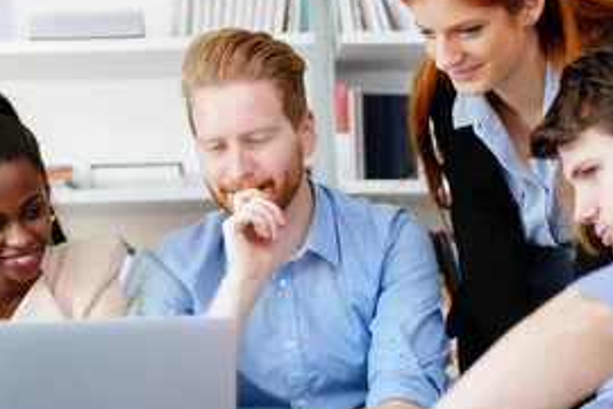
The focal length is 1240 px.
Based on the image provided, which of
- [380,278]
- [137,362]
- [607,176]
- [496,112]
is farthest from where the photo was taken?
[496,112]

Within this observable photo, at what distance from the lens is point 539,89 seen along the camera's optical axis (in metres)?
2.07

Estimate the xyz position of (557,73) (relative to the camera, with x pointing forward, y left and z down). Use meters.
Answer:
(2.04, -0.40, -0.21)

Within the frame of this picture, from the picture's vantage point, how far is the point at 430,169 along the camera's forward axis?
2227 mm

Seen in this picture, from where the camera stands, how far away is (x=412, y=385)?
5.35ft

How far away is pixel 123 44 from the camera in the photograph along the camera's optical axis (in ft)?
9.37

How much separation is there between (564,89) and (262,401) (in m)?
0.59

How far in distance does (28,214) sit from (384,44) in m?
1.26

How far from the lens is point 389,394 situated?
5.32 feet

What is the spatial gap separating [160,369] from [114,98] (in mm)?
2111

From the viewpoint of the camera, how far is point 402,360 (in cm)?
166

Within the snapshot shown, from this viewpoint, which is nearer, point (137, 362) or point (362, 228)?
point (137, 362)

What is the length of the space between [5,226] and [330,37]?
1346 millimetres

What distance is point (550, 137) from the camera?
154cm

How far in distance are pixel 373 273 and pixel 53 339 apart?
783 mm

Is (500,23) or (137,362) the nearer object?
(137,362)

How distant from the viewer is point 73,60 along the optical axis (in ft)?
9.63

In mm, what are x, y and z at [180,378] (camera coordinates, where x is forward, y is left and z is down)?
(1097, 113, 156)

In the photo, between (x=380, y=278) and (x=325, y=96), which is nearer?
(x=380, y=278)

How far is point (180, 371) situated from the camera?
109 cm

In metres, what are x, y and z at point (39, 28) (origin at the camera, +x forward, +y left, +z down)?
(2.88, 0.62, -0.41)

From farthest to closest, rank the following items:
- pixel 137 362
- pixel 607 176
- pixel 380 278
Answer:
pixel 380 278 → pixel 607 176 → pixel 137 362

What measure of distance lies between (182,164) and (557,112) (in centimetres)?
157
